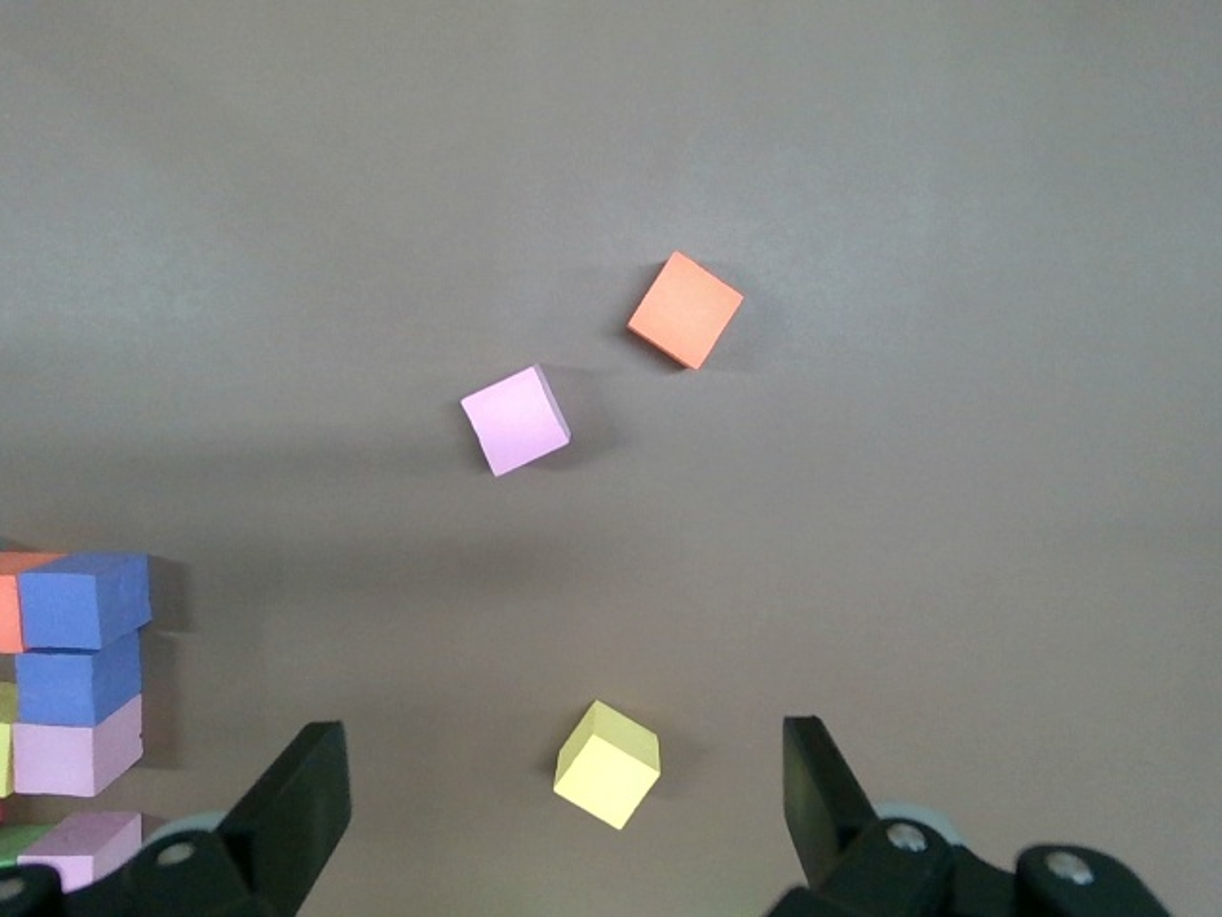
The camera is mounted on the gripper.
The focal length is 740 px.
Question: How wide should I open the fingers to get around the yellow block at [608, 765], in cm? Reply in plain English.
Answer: The yellow block at [608, 765] measures 7.5 centimetres across.

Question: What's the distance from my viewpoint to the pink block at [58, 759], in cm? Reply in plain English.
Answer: The depth of the pink block at [58, 759] is 56.7 centimetres.

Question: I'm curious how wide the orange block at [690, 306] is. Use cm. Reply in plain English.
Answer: The width across the orange block at [690, 306] works out to 5.8 centimetres.

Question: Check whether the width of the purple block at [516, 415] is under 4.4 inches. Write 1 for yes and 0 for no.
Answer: 1

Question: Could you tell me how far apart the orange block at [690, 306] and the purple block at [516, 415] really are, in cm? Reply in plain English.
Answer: A string stretched from the orange block at [690, 306] to the purple block at [516, 415] would measure 14.5 centimetres.

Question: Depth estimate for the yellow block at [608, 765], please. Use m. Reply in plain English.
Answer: From the lens, the yellow block at [608, 765] is about 0.579 metres away.

